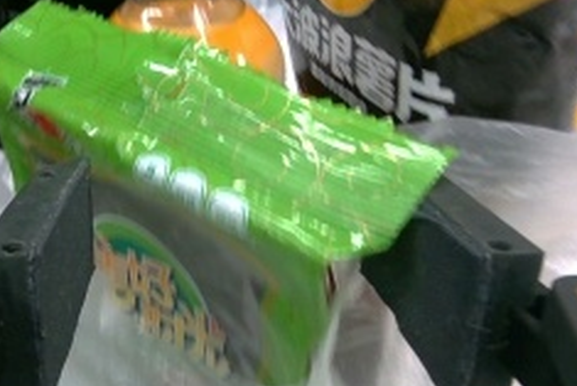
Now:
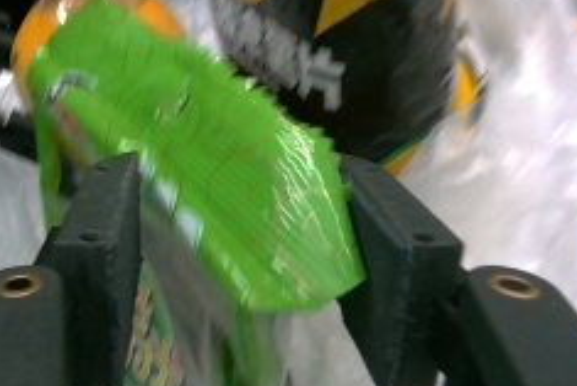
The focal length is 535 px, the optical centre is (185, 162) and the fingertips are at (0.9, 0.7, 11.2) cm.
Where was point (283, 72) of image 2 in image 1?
[377, 93]
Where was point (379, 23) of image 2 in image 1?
[508, 43]
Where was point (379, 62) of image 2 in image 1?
[503, 87]
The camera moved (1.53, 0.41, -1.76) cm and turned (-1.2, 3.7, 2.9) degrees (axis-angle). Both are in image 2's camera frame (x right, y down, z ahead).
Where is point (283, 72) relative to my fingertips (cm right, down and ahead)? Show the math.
Match in image 1: (377, 93)
Lens distortion: small
Without the rotation = (377, 93) rotated by (1.2, -3.7, -2.9) degrees = (335, 75)
Disparity in x = 335 - 283 = 52 px
Pixels from centre = 335 - 185 = 150 px
Depth = (focal length * move right - pixels from centre * move ahead) / disparity = (535 * 1.53 - 150 * (-1.76)) / 52 = (818.55 - (-264)) / 52 = 1082.55 / 52 = 20.8 cm
Right of the camera = (x - centre x) * depth / focal length = (283 - 185) * 20.8 / 535 = 3.8 cm
Down from the camera = (y - centre y) * depth / focal length = (72 - 162) * 20.8 / 535 = -3.5 cm
Offset = (right, down, depth) - fingertips = (3.8, -3.5, 20.8) - (0.9, 0.7, 11.2) = (2.9, -4.2, 9.6) cm
If I closed now, would that point be between the fingertips? no
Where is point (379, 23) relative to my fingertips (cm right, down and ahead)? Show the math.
Match in image 1: (508, 43)
Lens distortion: small
Without the rotation = (508, 43) rotated by (1.2, -3.7, -2.9) degrees = (458, 21)
Disparity in x = 458 - 379 = 79 px
Pixels from centre = 458 - 185 = 273 px
Depth = (focal length * move right - pixels from centre * move ahead) / disparity = (535 * 1.53 - 273 * (-1.76)) / 79 = (818.55 - (-480.48)) / 79 = 1299.03 / 79 = 16.4 cm
Right of the camera = (x - centre x) * depth / focal length = (379 - 185) * 16.4 / 535 = 5.9 cm
Down from the camera = (y - centre y) * depth / focal length = (23 - 162) * 16.4 / 535 = -4.3 cm
Offset = (right, down, depth) - fingertips = (5.9, -4.3, 16.4) - (0.9, 0.7, 11.2) = (5.0, -5.0, 5.2) cm
If I closed now, would that point be between the fingertips? no
